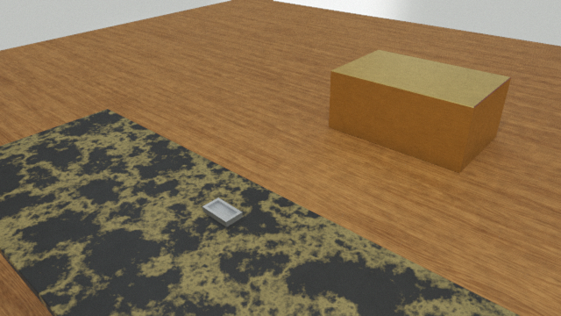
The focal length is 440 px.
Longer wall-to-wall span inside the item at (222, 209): 76 mm
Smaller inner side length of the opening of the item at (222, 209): 36 mm
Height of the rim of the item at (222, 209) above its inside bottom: 8 mm
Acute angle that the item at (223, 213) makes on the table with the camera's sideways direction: 44 degrees
